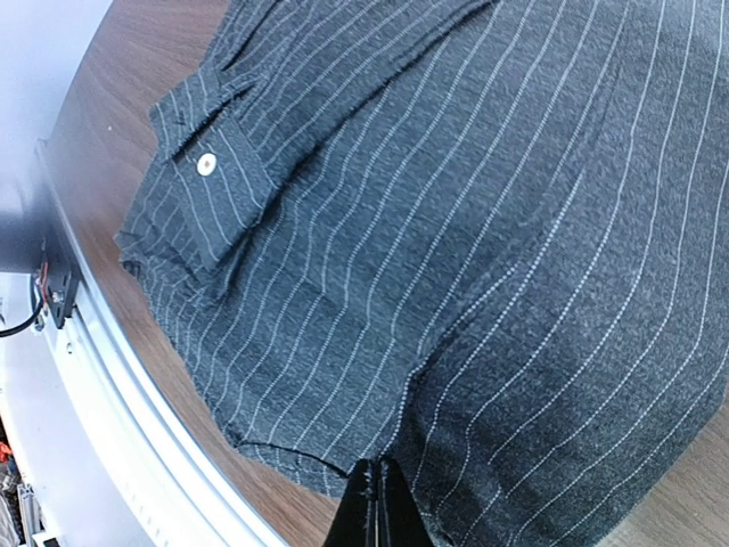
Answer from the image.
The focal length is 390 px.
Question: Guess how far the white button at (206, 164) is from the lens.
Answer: Around 6.9 in.

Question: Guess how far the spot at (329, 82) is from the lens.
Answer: Around 5.9 in.

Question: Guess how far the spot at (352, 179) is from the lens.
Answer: Around 5.6 in.

